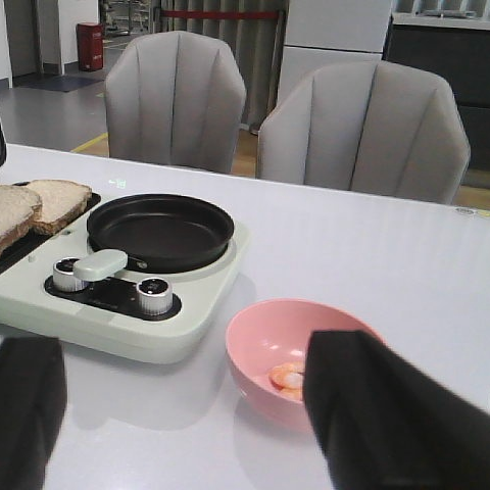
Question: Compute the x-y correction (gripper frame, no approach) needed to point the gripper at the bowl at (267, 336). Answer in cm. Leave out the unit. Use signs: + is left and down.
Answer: (-7.9, 17.2)

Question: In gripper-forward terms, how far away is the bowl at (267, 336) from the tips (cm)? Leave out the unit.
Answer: 29.0

